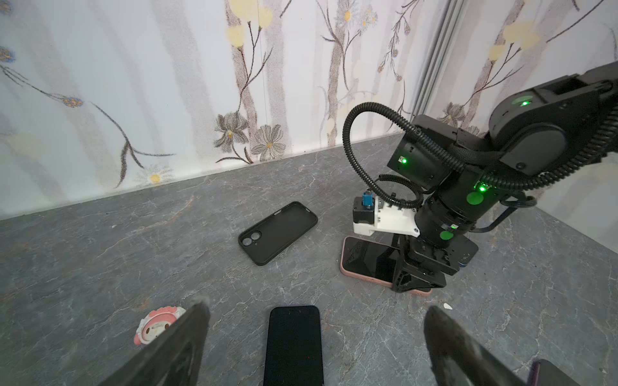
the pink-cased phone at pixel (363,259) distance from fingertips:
12 inches
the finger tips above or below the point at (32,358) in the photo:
above
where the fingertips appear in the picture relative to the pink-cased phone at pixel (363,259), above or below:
below
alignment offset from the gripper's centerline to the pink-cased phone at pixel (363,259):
3 inches to the right, then 7 inches down
